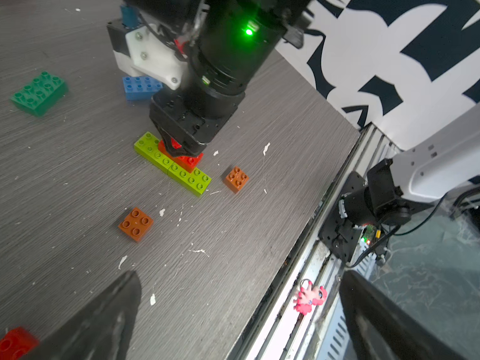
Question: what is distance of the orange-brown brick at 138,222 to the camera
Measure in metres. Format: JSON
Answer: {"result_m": 0.283}

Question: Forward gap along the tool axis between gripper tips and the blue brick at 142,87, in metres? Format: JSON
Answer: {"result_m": 0.326}

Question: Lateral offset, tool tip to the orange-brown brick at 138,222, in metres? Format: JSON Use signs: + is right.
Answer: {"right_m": -0.132}

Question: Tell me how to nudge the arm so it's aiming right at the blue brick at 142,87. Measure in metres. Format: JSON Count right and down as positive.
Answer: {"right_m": -0.166, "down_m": -0.036}

